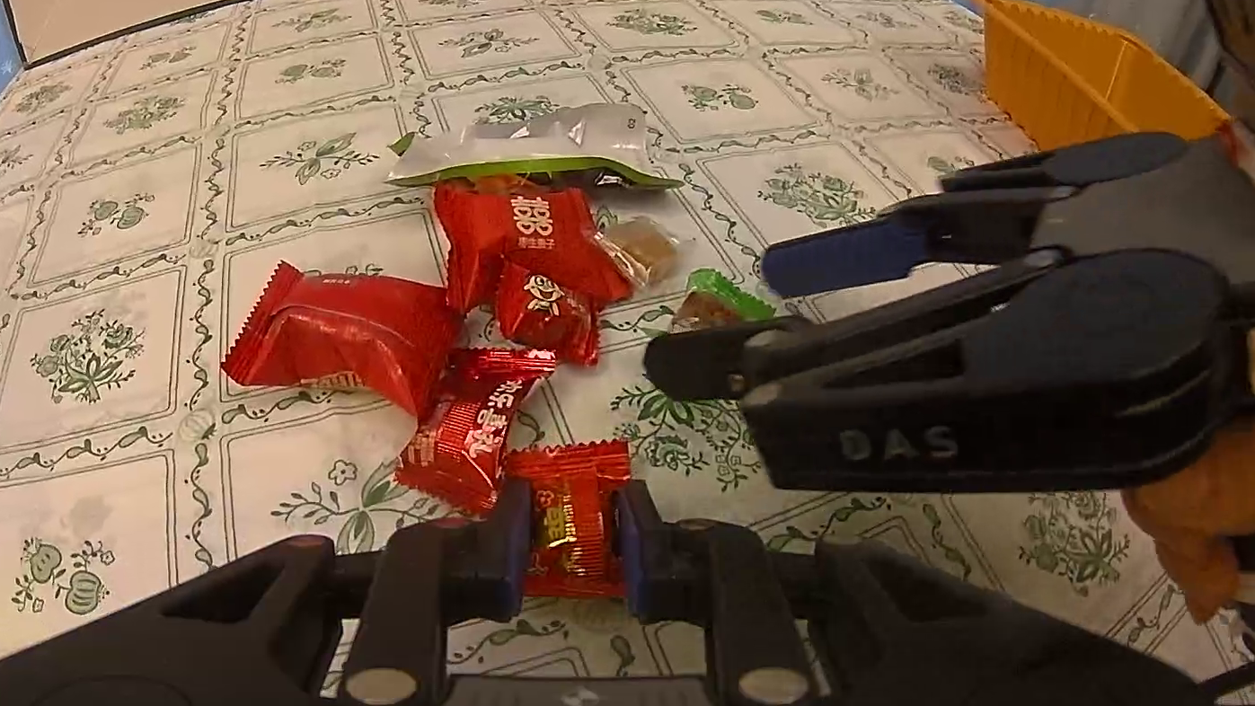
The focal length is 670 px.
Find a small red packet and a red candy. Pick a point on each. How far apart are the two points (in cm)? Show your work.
Small red packet: at (378, 333), depth ≈ 17.9 cm
Red candy: at (538, 313), depth ≈ 19.5 cm
Gap across the image ≈ 4.3 cm
Depth gap = 19.5 - 17.9 = 1.6 cm
Total distance = sqrt(gap across the image^2 + depth gap^2) = sqrt(4.3^2 + 1.6^2) = 4.6 cm
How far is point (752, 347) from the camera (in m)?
0.14
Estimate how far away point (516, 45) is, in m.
0.35
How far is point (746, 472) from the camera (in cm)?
18.5
